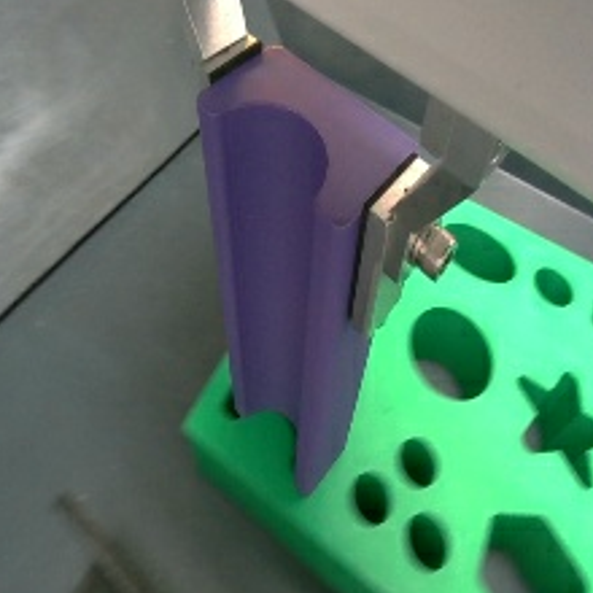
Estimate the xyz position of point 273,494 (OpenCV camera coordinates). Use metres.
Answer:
(-0.012, 0.079, 0.220)

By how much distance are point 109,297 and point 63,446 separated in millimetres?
96

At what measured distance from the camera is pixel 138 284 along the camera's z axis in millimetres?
343

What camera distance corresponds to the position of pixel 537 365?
0.27 metres

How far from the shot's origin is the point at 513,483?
0.752ft

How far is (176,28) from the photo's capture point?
16.86 inches

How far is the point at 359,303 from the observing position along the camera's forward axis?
0.446 ft

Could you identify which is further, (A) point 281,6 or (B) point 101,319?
(A) point 281,6

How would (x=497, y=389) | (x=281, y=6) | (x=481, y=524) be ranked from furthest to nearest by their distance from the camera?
(x=281, y=6), (x=497, y=389), (x=481, y=524)

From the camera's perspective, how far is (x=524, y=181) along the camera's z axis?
0.42m

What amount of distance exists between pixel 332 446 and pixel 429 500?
0.193 ft

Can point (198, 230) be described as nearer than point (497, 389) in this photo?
No

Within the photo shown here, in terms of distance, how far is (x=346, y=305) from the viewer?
0.462ft

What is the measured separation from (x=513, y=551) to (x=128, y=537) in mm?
235

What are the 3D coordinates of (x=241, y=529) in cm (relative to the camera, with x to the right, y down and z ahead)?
(-3.5, 10.9, 25.7)

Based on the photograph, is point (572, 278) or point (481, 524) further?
point (572, 278)

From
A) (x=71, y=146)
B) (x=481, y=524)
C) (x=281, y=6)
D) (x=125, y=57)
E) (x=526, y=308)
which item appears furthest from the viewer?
(x=281, y=6)

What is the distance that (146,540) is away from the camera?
0.25 metres

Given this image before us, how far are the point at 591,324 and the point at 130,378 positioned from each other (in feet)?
1.05

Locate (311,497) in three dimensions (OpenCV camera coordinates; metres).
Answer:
(0.008, 0.080, 0.220)

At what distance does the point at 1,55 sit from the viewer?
33.2cm

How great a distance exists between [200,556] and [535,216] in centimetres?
36.3

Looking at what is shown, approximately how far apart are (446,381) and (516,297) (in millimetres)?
64
